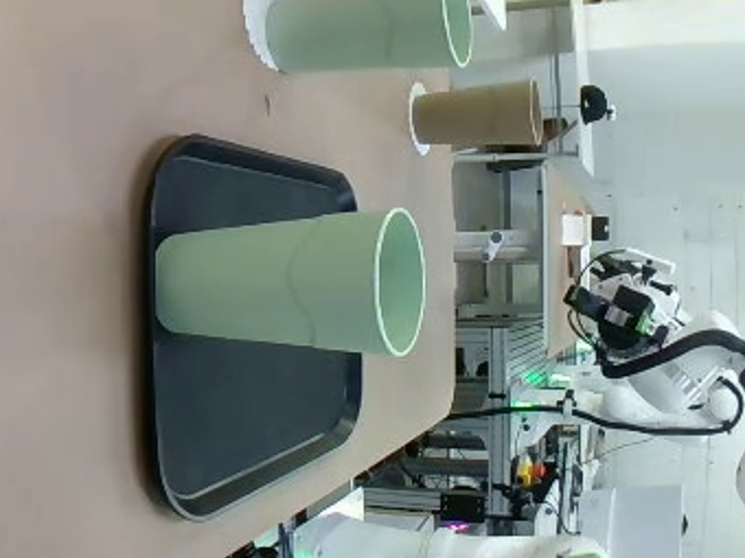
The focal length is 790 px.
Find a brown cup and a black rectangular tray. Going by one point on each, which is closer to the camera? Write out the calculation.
Brown cup: at (494, 114), depth ≈ 96.3 cm
Black rectangular tray: at (246, 410), depth ≈ 61.8 cm
Depths: 61.8 < 96.3
Closer to the camera: black rectangular tray
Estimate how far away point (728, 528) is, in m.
3.521
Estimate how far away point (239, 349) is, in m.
0.603
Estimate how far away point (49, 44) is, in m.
0.396
